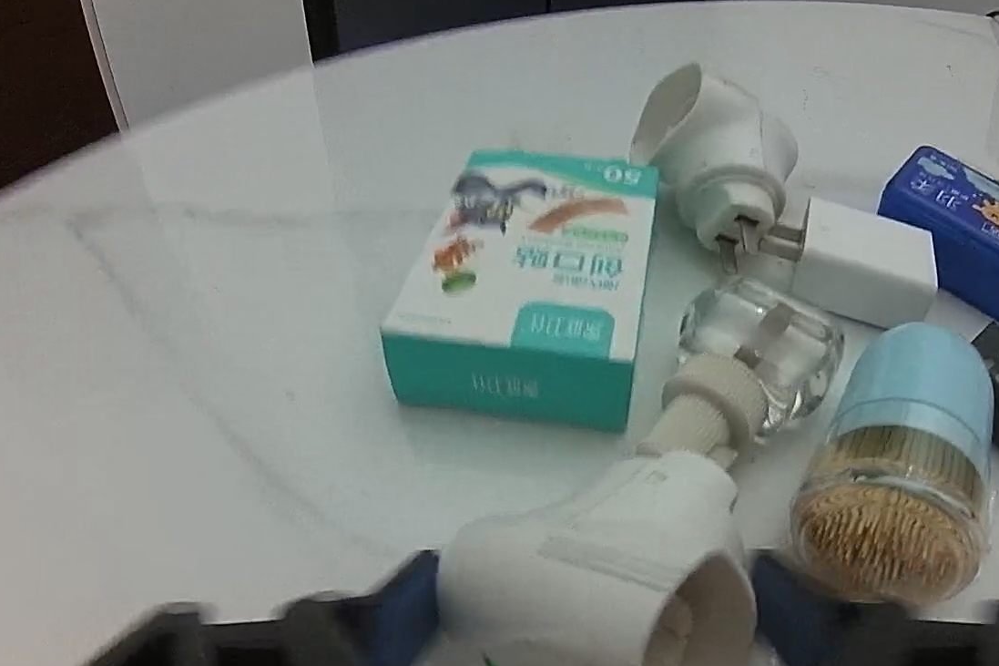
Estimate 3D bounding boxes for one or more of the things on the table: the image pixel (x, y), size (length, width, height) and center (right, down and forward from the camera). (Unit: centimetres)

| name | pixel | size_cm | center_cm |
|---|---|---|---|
| teal bandage box | [524, 299] | [9.6, 6.7, 3.2] | [1.3, -1.6, 21.6] |

